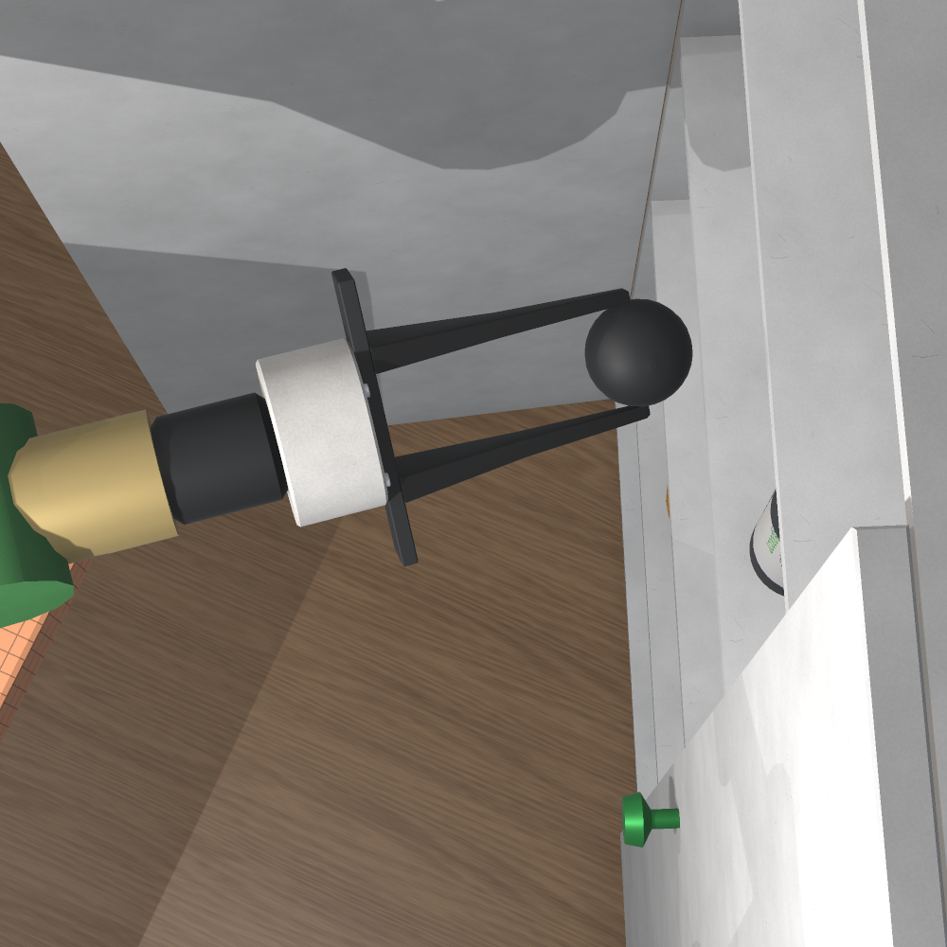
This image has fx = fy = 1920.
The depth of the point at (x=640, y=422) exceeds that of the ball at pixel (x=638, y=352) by 65.9 centimetres.
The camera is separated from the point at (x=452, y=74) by 98.1 centimetres.
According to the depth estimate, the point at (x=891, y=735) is 45.5 centimetres from the camera.
